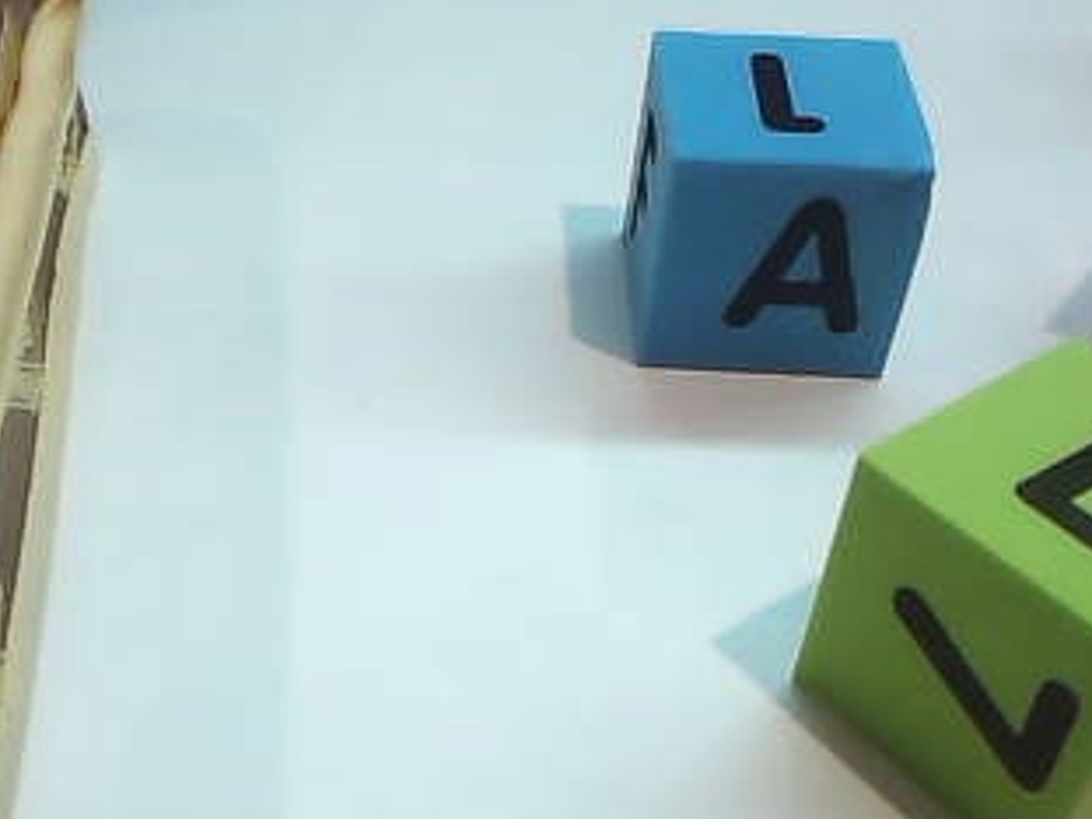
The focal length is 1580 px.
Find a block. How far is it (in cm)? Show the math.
Pixel: (778, 211)
Endpoints: (769, 371), (788, 35)
Span in the image = sqrt((788 - 769)^2 + (371 - 35)^2) = 337 px
Real span ≈ 6.9 cm
Distance = focal length * real span / span in the image = 1580 * 6.9 / 337 = 32.4 cm
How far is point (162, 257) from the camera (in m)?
0.350
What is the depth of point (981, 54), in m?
0.436
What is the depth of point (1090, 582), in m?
0.213
